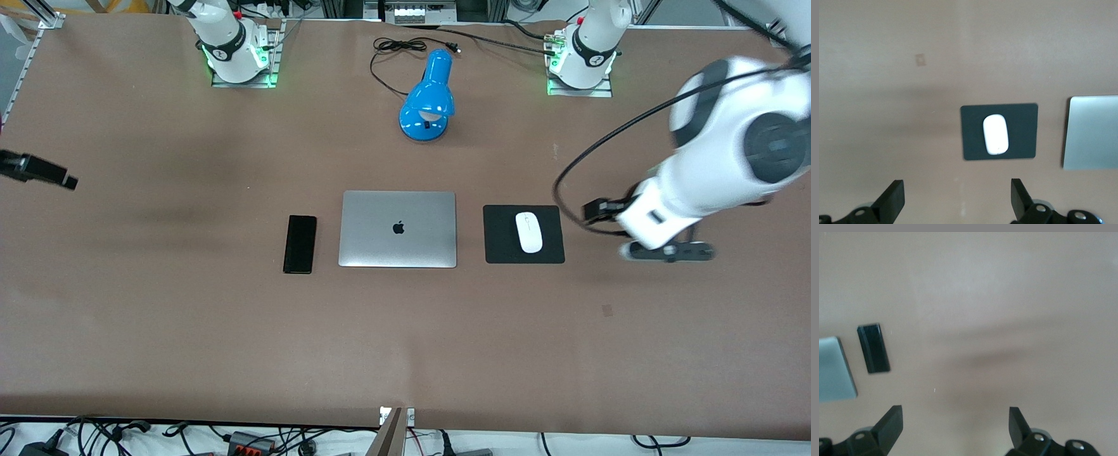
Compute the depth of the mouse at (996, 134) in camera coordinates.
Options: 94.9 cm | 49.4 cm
49.4 cm
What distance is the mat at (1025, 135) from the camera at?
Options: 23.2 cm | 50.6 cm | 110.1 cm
50.6 cm
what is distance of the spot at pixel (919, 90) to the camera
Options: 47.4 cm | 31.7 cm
47.4 cm
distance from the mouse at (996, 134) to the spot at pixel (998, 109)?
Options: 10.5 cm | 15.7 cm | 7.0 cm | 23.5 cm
7.0 cm
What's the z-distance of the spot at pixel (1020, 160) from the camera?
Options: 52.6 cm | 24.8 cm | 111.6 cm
52.6 cm
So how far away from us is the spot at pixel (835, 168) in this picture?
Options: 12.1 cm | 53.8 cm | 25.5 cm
53.8 cm
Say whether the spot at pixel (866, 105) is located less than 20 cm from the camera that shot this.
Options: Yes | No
No
